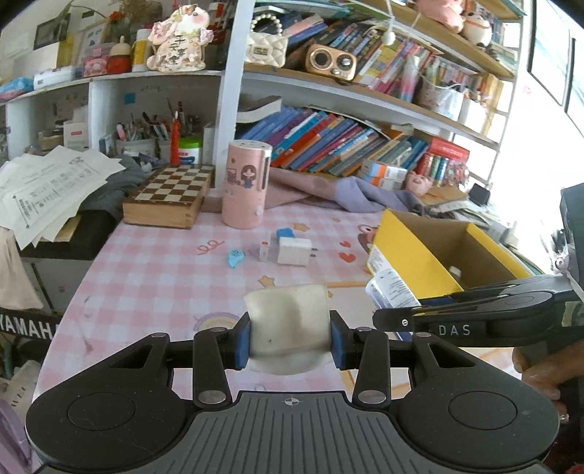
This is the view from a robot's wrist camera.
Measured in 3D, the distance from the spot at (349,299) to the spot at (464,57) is 0.973 meters.
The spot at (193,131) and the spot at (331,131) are 0.448 meters apart.
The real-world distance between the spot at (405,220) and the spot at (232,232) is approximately 0.331 meters.
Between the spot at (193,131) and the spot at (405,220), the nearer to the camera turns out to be the spot at (405,220).
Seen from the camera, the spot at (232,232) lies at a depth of 0.528 meters.
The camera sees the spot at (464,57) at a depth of 0.652 meters.
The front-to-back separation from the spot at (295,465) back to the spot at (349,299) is 0.383 meters.
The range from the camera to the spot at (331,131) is 0.759 meters.
